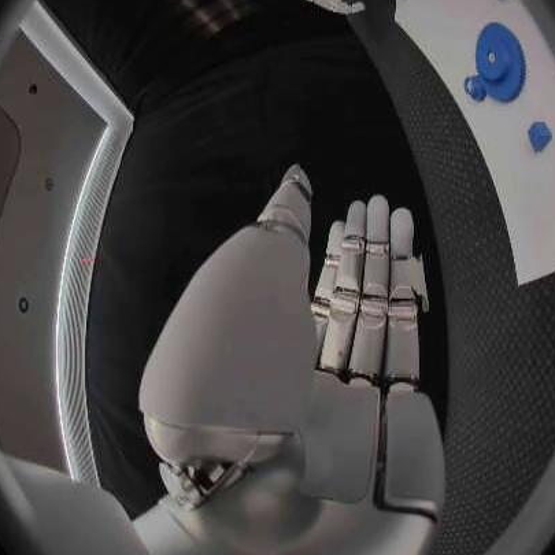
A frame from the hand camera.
more distant: the surface at (x=222, y=173) or the surface at (x=152, y=95) = the surface at (x=152, y=95)
camera range to the surface at (x=170, y=226) = 840 mm
the surface at (x=144, y=144) depth from viewpoint = 1040 mm
spatial distance the surface at (x=170, y=226) to the surface at (x=152, y=95) = 1178 mm
the surface at (x=282, y=144) depth (from camera) = 737 mm
